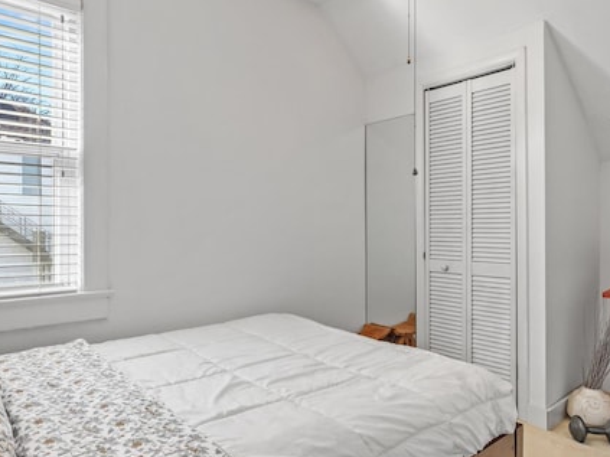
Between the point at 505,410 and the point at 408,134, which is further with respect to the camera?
the point at 408,134

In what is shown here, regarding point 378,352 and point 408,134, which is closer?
point 378,352

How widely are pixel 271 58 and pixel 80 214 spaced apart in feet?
5.15

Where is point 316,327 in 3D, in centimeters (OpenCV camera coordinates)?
(6, 52, 247)

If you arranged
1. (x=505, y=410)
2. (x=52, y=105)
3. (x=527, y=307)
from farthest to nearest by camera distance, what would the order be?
(x=527, y=307), (x=52, y=105), (x=505, y=410)

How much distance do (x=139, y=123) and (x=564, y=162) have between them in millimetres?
2440

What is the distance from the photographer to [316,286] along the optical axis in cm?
336

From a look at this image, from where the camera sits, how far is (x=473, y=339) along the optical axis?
9.88 feet

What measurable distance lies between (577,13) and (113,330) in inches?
116

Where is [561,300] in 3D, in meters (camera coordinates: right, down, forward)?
(1.52, 0.43, 2.77)

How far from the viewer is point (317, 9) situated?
11.2 ft

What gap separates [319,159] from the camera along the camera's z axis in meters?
3.39

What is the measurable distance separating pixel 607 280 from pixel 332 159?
205 cm

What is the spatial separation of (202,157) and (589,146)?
245 cm

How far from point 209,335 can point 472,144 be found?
1964 millimetres

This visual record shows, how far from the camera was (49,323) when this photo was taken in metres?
2.23

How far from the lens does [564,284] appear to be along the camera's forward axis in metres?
2.80

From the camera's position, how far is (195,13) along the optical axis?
108 inches

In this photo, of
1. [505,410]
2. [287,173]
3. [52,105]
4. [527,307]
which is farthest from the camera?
[287,173]

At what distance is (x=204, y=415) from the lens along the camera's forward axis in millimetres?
1390

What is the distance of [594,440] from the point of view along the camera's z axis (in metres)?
2.51

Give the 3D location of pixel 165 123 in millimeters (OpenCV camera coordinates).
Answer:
(-767, -578, 2622)

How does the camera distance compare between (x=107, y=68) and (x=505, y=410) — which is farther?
(x=107, y=68)
